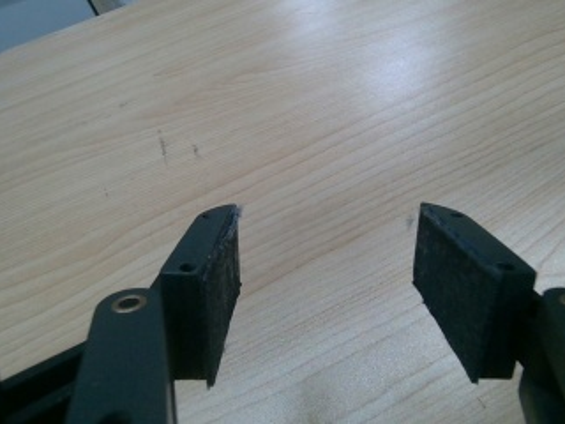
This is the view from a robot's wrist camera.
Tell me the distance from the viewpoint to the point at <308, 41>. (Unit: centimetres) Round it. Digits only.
32

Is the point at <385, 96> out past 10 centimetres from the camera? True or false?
true

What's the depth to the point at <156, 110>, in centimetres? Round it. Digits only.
30

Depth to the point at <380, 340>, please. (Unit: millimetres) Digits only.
159

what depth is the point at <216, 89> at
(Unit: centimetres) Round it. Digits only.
30

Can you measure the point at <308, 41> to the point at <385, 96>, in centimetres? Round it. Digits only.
10

